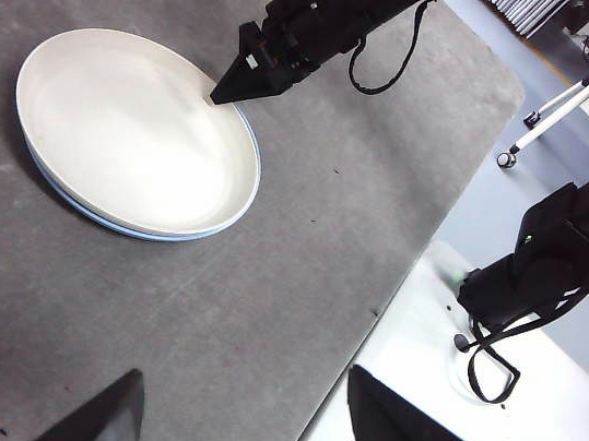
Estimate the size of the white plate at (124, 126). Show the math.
Physical span: about 20.7 cm
Opposite edges: (21, 70), (251, 200)
Span in pixels = sqrt((251 - 21)^2 + (200 - 70)^2) = 264 px
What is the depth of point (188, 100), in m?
0.475
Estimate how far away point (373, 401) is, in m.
0.100
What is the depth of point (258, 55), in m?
0.436
